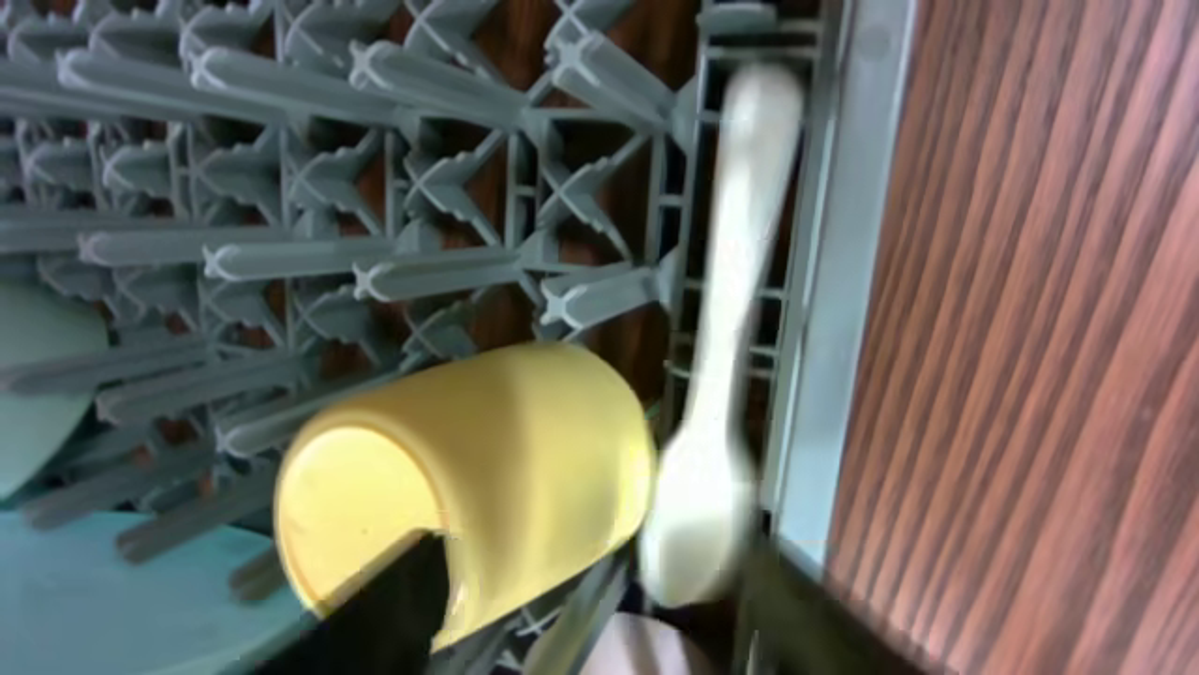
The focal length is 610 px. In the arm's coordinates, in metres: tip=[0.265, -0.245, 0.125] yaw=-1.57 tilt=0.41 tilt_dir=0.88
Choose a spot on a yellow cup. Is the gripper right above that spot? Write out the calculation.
Yellow cup: at (508, 471)
Going straight down, the gripper lands at: (699, 394)
Gap right in the image ≈ -0.029 m
Gap up in the image ≈ -0.001 m
Image right, in the arm's axes = (cos(yaw), sin(yaw)) = (cos(-1.57), sin(-1.57)) = (0.001, -1.000)
Image up, in the arm's axes = (-sin(yaw), cos(yaw)) = (1.000, 0.001)
Move = gap right · image right + gap up · image up = -0.029 · (0.001, -1.000) + (-0.001) · (1.000, 0.001) = (-0.001, 0.029) m
New position = tip + move = (0.265, -0.245) + (-0.001, 0.029) = (0.264, -0.216) m
Distance to move = √((-0.001)² + 0.029²) = 0.029 m
Lined up (within 0.02 m)? 0.029 ≥ 0.02, so no
